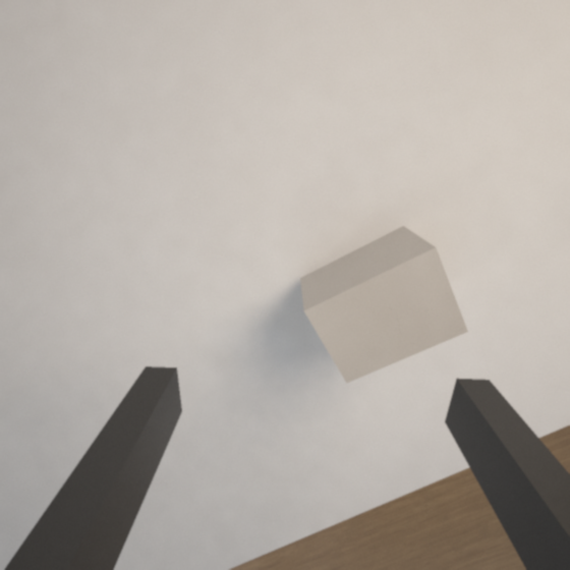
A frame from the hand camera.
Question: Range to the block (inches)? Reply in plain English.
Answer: The block lies at roughly 5.2in from the camera.

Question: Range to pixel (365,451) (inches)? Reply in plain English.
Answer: Pixel (365,451) lies at roughly 8.4in from the camera.

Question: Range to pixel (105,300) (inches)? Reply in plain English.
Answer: Pixel (105,300) lies at roughly 6.7in from the camera.

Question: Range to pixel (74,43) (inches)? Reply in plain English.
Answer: Pixel (74,43) lies at roughly 5.0in from the camera.

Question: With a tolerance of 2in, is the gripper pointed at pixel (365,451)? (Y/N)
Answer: N.

